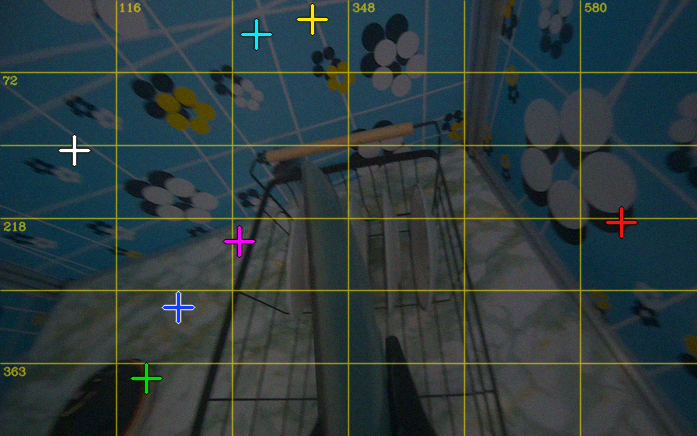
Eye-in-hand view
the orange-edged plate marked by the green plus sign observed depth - 438 mm
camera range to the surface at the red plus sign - 306 mm
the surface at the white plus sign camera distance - 439 mm
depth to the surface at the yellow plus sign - 390 mm
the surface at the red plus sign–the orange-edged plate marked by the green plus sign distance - 774 mm
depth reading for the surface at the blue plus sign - 510 mm
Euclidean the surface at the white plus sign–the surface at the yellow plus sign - 479 mm
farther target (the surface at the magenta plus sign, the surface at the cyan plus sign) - the surface at the magenta plus sign
